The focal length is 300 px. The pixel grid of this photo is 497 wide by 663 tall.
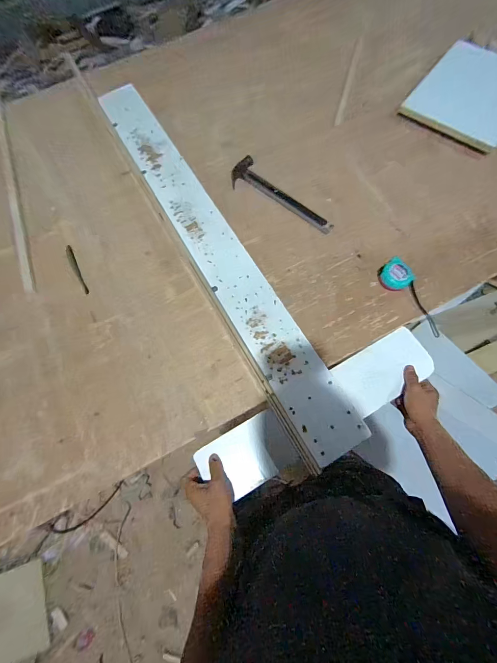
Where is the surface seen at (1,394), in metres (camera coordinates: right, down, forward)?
(-0.536, 0.135, 0.661)

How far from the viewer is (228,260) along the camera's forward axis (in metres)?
0.721

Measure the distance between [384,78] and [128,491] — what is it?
175.4 cm

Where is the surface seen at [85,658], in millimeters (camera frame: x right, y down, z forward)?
(-607, 1212, 1157)

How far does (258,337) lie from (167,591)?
1.213 m

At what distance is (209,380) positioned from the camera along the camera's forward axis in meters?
0.656

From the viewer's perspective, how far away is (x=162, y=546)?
126.5cm

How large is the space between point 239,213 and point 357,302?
1.219ft

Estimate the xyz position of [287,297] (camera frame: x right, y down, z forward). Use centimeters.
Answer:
(9.2, -8.1, 70.2)

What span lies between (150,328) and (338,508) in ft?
1.739

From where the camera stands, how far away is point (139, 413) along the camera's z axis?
0.653 meters

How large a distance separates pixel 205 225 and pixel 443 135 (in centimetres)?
71.2

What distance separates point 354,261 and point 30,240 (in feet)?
2.692

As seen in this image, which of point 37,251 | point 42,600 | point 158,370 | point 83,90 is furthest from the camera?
point 42,600

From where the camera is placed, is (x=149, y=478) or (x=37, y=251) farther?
(x=149, y=478)

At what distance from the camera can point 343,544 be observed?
47.8 cm

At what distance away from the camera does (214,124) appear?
931 millimetres

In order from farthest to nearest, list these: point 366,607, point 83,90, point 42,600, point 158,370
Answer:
point 42,600 > point 83,90 > point 158,370 > point 366,607

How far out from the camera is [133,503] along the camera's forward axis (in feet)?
4.205

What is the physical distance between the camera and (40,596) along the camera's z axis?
1.214 metres

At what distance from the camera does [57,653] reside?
1.162 metres

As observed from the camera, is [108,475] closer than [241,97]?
Yes
